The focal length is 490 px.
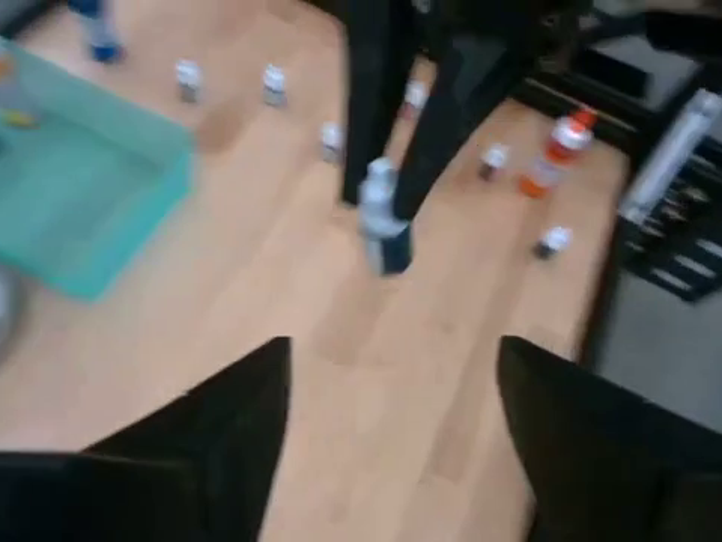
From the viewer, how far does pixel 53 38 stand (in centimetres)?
56.5

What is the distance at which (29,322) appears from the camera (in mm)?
409

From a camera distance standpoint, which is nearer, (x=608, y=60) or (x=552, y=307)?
(x=552, y=307)

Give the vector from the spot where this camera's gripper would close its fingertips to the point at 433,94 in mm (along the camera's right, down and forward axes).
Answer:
(17, -74, 39)

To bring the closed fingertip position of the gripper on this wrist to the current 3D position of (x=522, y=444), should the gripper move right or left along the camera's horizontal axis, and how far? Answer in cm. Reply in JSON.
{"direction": "right", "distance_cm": 2.5}

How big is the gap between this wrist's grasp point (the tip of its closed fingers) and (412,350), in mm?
363

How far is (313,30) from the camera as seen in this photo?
655mm

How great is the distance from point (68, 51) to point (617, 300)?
27.35 inches

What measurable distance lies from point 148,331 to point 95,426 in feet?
0.289

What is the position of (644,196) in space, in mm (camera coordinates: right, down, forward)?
(330, -87, 584)

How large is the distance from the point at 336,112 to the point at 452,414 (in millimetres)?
372

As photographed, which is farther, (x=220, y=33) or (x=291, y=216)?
(x=220, y=33)

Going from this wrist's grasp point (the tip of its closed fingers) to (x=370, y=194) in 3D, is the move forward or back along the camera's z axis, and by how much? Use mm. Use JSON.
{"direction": "forward", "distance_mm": 49}

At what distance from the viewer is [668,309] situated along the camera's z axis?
5.100ft

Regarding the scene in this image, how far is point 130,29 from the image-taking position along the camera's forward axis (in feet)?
1.955

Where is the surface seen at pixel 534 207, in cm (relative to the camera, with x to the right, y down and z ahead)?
(20.1, -7.4, 57.8)

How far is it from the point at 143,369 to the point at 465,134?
363mm

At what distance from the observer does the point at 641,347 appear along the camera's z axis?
4.829 ft

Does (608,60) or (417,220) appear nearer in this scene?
(417,220)

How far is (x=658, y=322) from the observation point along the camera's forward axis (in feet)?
5.003

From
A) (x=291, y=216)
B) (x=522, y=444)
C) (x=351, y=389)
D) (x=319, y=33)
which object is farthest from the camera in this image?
(x=319, y=33)

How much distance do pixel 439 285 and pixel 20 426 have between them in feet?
1.287

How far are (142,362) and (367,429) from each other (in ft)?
0.672

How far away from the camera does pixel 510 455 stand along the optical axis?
43.7 cm

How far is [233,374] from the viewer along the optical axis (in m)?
0.082

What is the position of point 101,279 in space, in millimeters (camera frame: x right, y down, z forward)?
(-232, 7, 422)

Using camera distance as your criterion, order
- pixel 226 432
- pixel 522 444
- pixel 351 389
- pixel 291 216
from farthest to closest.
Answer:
pixel 291 216 → pixel 351 389 → pixel 522 444 → pixel 226 432
